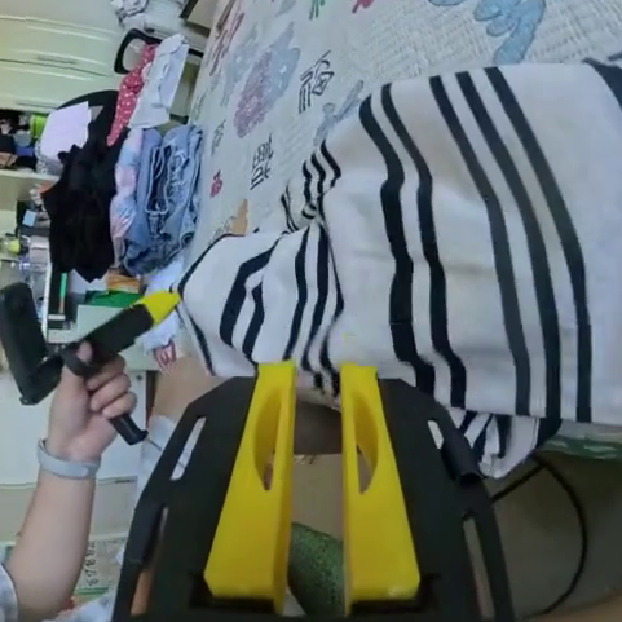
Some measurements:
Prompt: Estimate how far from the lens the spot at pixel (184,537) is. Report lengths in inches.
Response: 2.3

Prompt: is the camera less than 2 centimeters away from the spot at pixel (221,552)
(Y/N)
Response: N

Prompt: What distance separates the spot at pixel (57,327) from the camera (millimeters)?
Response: 1925

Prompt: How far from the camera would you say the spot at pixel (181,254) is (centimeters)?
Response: 61.5

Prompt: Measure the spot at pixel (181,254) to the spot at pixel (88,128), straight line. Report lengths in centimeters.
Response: 147.8

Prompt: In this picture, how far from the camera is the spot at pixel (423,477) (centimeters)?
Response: 7.3

